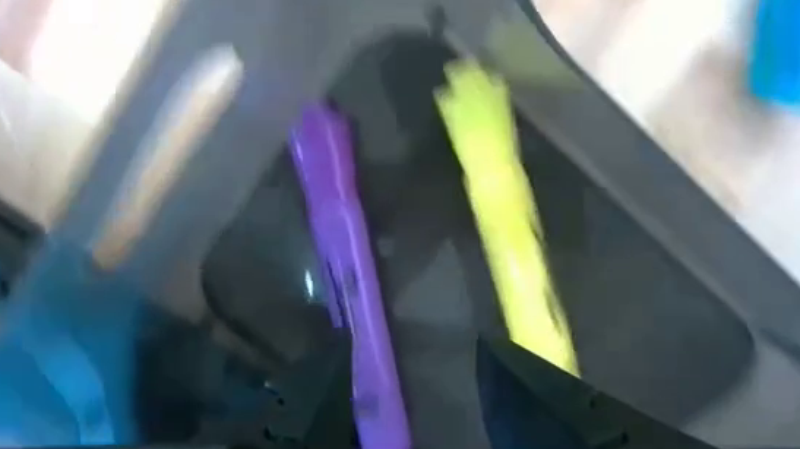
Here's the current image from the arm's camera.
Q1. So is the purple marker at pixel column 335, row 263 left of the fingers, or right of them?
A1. left

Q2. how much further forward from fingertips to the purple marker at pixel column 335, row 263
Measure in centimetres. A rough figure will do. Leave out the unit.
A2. 4

